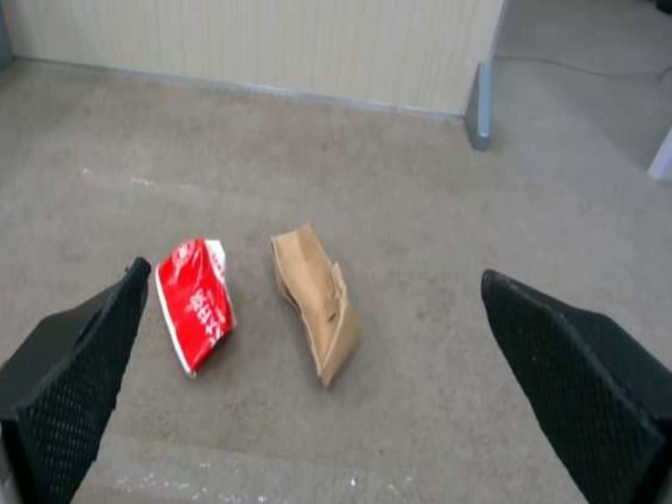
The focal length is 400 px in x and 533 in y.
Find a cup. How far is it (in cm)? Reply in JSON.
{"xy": [194, 303], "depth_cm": 50.4}
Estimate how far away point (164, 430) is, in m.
0.434
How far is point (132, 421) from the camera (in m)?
0.439
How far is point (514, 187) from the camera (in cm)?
82.7
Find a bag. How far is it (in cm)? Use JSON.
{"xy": [314, 301], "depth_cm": 52.2}
